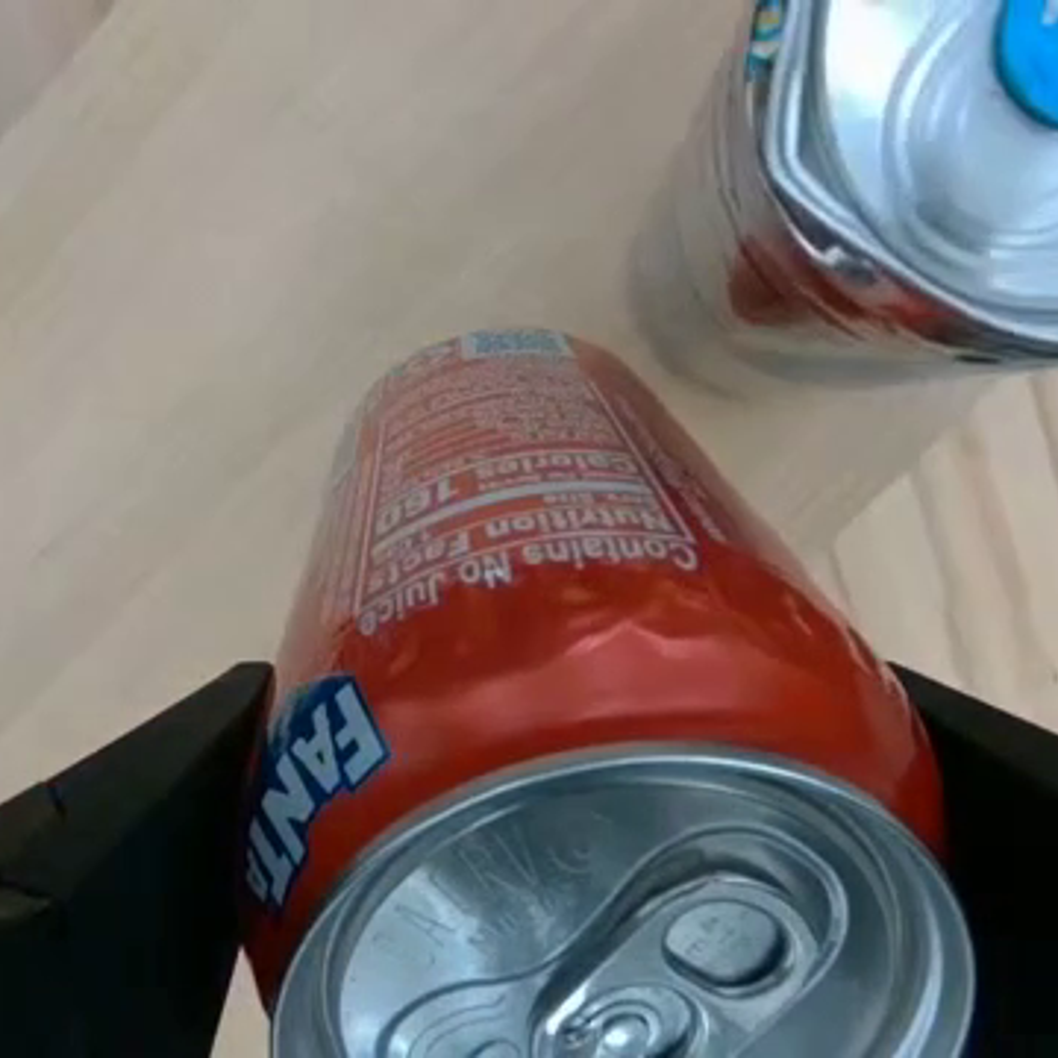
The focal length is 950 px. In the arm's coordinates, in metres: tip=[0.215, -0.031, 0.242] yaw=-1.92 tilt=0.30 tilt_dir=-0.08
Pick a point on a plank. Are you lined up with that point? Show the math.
Plank: pixel (145, 324)
Where the gripper would land: (580, 697)
Offset right in the image ~ -0.097 m
Offset up in the image ~ 0.059 m
Image right, in the arm's axes = (cos(yaw), sin(yaw)) = (cos(-1.92), sin(-1.92)) = (-0.342, -0.940)
Image up, in the arm's axes = (-sin(yaw), cos(yaw)) = (0.940, -0.342)
Move = offset right * image right + offset up * image up = -0.097 * (-0.342, -0.940) + 0.059 * (0.940, -0.342) = (0.089, 0.071) m
New position = tip + move = (0.215, -0.031) + (0.089, 0.071) = (0.304, 0.040) m
Length of the move = sqrt(0.089**2 + 0.071**2) = 0.114 m
Lined up (within 0.02 m)? 0.114 >= 0.02, so no
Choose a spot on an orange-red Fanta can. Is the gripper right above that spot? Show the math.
Orange-red Fanta can: pixel (556, 615)
Where the gripper would land: (580, 697)
Offset right in the image ~ -0.002 m
Offset up in the image ~ 0.015 m
Image right, in the arm's axes = (cos(yaw), sin(yaw)) = (cos(-1.92), sin(-1.92)) = (-0.342, -0.940)
Image up, in the arm's axes = (-sin(yaw), cos(yaw)) = (0.940, -0.342)
Move = offset right * image right + offset up * image up = -0.002 * (-0.342, -0.940) + 0.015 * (0.940, -0.342) = (0.015, -0.003) m
New position = tip + move = (0.215, -0.031) + (0.015, -0.003) = (0.230, -0.034) m
Length of the move = sqrt(0.015**2 + (-0.003)**2) = 0.015 m
Lined up (within 0.02 m)? 0.015 < 0.02, so yes
